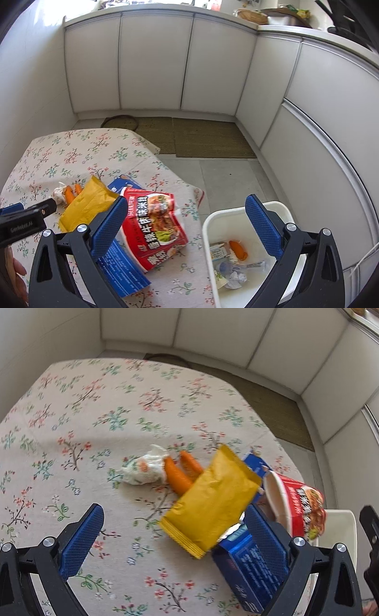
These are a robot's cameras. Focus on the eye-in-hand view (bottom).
The red noodle cup at pixel x=300, y=507 is at a depth of 0.178 metres.
Looking through the camera, the spot at pixel x=127, y=598 is about 0.137 metres away.
From the lens, the crumpled white wrapper at pixel x=144, y=467 is about 0.186 metres away.
Seen from the camera, the floral tablecloth at pixel x=85, y=420 lies at a depth of 0.217 metres.
The spot at pixel x=85, y=538 has a depth from the camera of 0.074 metres.
The yellow snack bag at pixel x=210, y=498 and the floral tablecloth at pixel x=85, y=420 are 0.203 metres apart.
The spot at pixel x=102, y=486 is at a depth of 0.190 metres.
